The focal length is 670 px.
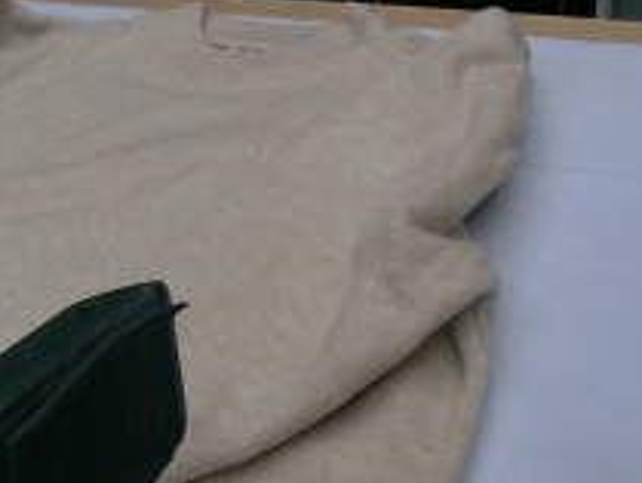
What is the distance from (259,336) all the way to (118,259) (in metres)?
0.075

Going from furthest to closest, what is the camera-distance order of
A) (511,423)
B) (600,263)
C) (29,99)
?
(29,99) > (600,263) > (511,423)

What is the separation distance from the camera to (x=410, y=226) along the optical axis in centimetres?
21.2

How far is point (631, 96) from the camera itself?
12.49 inches

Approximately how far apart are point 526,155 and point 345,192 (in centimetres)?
8.4

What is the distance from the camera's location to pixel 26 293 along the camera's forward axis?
0.255m

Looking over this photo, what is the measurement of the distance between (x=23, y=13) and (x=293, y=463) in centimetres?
40.4

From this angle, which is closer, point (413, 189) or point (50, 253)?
point (413, 189)

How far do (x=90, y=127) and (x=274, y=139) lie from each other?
0.332 feet

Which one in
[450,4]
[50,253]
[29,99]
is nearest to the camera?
[50,253]

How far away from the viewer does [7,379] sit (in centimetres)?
6.9

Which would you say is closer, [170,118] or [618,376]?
[618,376]

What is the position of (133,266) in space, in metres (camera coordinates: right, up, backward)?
(-0.065, -0.009, -0.258)

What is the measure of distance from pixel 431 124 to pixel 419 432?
0.528ft

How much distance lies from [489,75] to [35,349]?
25.5 cm

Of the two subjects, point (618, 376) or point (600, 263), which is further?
point (600, 263)

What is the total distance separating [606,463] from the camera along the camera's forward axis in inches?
6.22

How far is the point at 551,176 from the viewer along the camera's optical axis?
27.1 cm

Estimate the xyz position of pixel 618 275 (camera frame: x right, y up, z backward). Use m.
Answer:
(0.102, -0.011, -0.214)

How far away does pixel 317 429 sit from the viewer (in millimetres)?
179

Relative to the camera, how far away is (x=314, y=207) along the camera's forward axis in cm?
26.8

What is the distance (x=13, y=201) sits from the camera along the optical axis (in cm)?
31.0

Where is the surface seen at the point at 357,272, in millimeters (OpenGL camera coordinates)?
(13, -10, -218)
